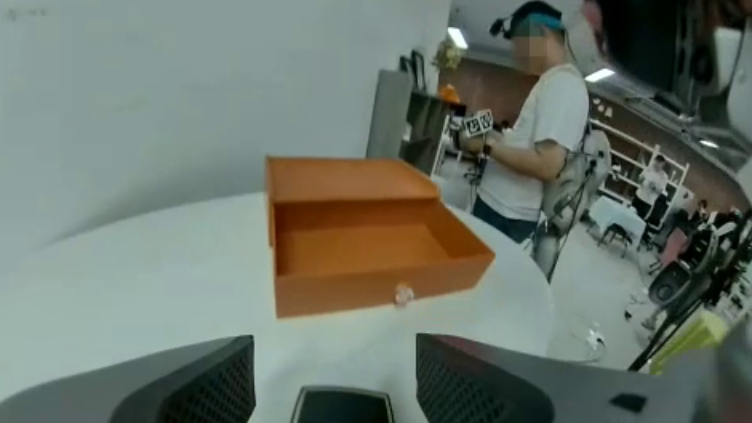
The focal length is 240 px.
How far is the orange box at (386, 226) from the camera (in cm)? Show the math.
Real size: about 25.0 cm
Edge pixels: (270, 238), (457, 219)
Apparent size = sqrt((457 - 270)^2 + (238 - 219)^2) = 188 px
Distance from the camera = focal length * real size / apparent size = 240 * 25.0 / 188 = 31.9 cm
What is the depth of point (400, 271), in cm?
20.5
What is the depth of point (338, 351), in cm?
18.6
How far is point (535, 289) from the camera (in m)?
0.278
